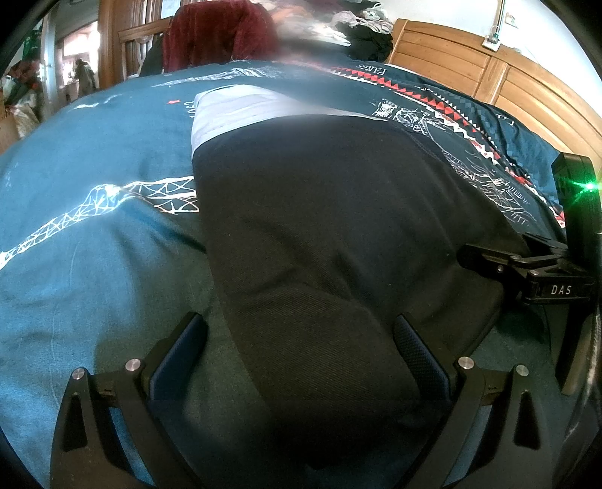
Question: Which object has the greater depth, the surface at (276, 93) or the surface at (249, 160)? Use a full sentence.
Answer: Of the pair the surface at (276, 93) and the surface at (249, 160), the one farther out is the surface at (276, 93).

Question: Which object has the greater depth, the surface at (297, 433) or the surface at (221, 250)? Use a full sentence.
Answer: Of the pair the surface at (297, 433) and the surface at (221, 250), the one farther out is the surface at (221, 250).

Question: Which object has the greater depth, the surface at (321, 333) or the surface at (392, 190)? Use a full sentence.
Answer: Of the pair the surface at (321, 333) and the surface at (392, 190), the one farther out is the surface at (392, 190).

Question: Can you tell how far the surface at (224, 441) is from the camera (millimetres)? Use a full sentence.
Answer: From the lens, the surface at (224, 441) is about 64 mm away.

